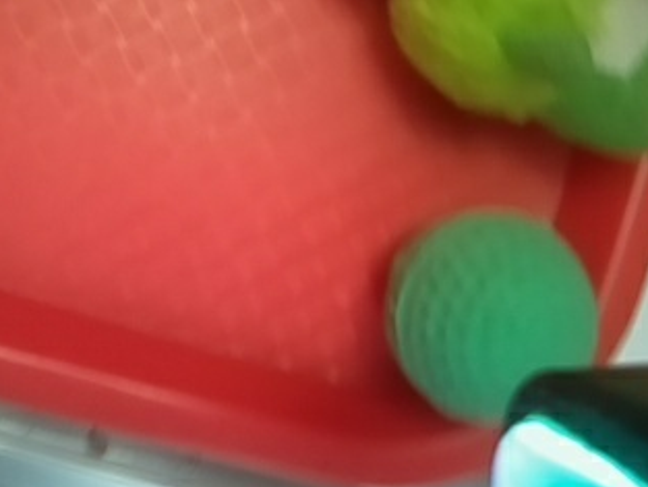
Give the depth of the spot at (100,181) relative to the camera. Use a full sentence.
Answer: The spot at (100,181) lies at roughly 0.138 m from the camera.
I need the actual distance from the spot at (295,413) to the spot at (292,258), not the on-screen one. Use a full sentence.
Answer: The spot at (292,258) lies at a distance from the spot at (295,413) of about 0.034 m.
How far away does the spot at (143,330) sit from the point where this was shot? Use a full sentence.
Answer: The z-distance from the camera to the spot at (143,330) is 0.144 m.
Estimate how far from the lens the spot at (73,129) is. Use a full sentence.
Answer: In camera coordinates, the spot at (73,129) has a depth of 0.135 m.
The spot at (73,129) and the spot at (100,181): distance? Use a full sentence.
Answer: A straight line from the spot at (73,129) to the spot at (100,181) would be 0.012 m long.
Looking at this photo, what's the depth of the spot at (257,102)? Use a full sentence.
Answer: The estimated depth of the spot at (257,102) from the camera is 0.146 m.
